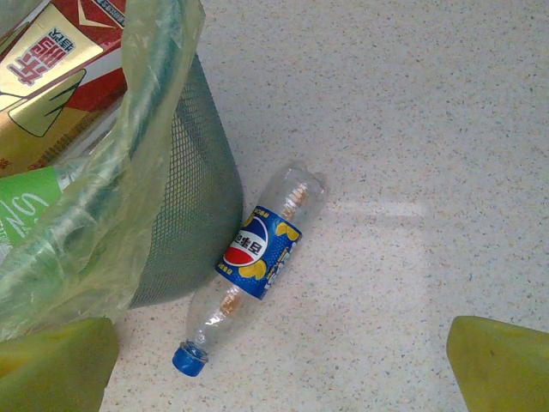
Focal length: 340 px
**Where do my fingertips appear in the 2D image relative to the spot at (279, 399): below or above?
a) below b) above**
b) above

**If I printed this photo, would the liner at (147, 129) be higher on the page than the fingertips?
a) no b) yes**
b) yes

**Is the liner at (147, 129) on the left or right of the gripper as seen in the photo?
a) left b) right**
a) left

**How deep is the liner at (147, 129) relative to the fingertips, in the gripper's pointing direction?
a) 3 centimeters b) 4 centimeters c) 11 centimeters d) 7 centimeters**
b) 4 centimeters

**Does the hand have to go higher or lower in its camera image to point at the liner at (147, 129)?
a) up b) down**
a) up

